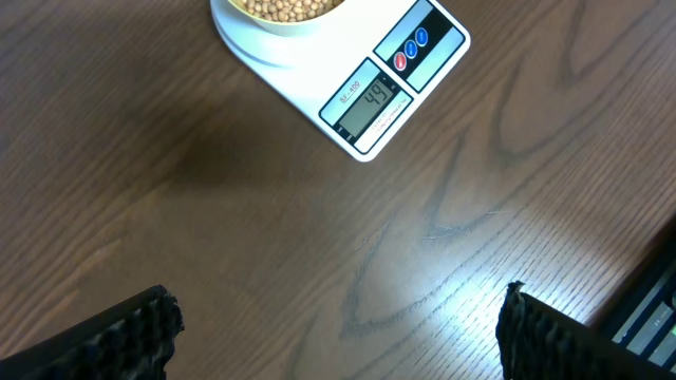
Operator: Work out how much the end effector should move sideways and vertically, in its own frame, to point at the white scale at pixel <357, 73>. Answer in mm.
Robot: right: 15; up: 33
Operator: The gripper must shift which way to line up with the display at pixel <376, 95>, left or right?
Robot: right
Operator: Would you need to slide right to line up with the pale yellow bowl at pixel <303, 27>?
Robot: No
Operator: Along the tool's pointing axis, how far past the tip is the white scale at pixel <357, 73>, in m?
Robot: 0.240
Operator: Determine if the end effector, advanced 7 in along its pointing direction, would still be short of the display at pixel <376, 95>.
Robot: Yes
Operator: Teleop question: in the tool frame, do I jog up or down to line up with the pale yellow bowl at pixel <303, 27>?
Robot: up
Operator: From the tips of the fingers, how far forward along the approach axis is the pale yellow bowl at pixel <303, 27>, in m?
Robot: 0.209
